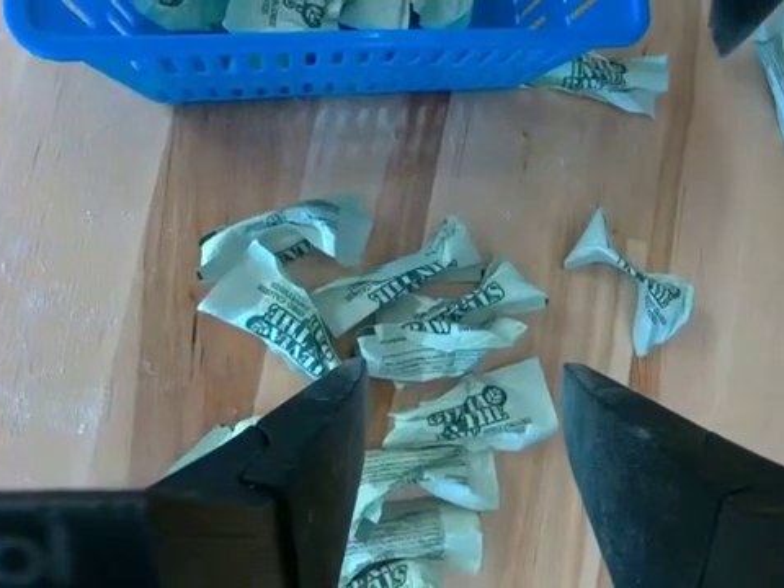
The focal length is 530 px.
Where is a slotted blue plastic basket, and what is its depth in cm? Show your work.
Pixel: (526, 35)
Edges: (30, 51), (585, 51)
Span in the image = 585 − 30 = 555 px
True span ≈ 13.4 cm
Depth = focal length × true span ÷ span in the image = 530 × 13.4 ÷ 555 = 12.8 cm
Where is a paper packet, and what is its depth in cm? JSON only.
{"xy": [665, 291], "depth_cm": 18.4}
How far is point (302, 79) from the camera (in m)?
0.15
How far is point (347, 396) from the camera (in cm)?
9.0
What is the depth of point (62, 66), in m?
0.16
